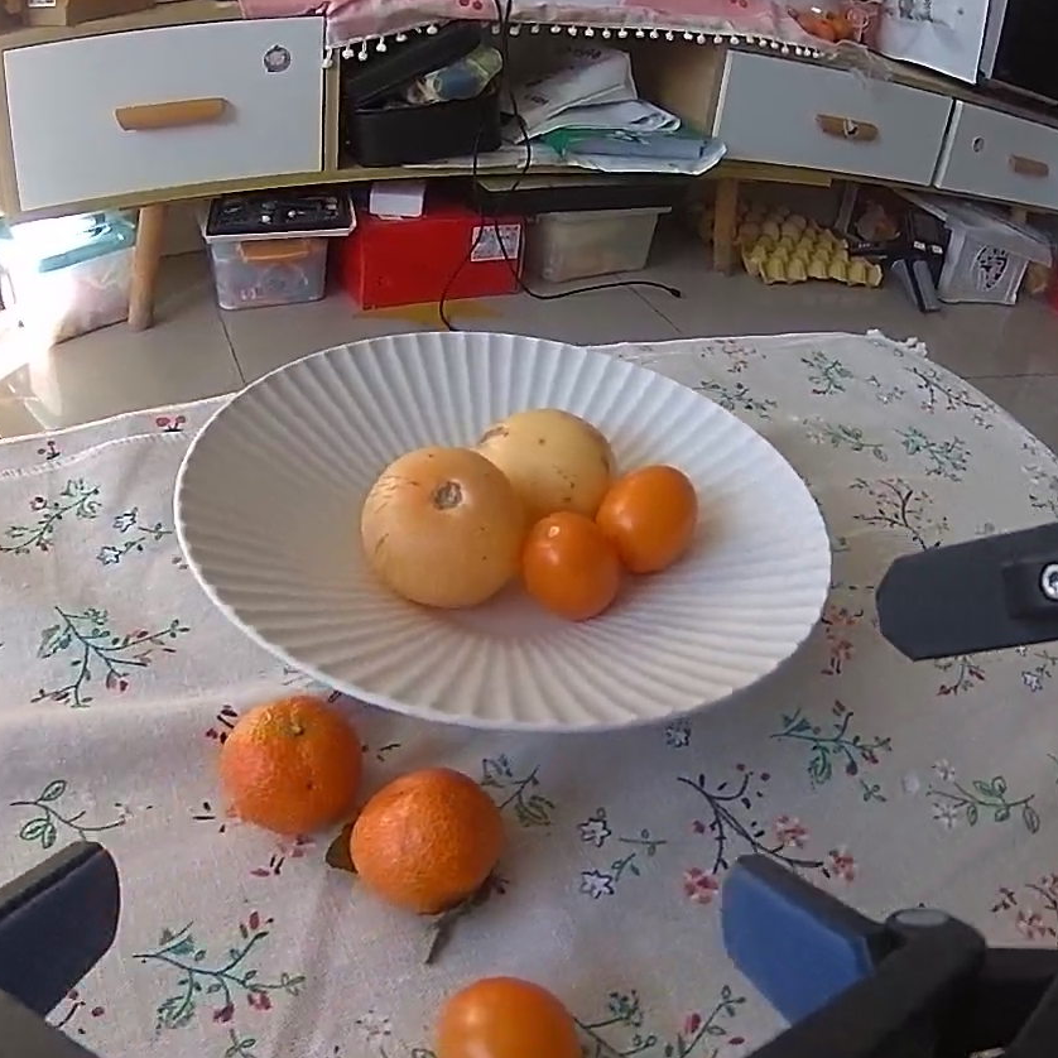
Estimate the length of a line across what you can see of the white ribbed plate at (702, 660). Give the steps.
True span ≈ 20.6 cm
Edges: (173, 503), (831, 562)
Span in pixels = √((831 − 173)² + (562 − 503)²) = 661 px
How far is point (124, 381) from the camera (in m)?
1.025
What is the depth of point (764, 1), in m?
1.050
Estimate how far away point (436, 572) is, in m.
0.283
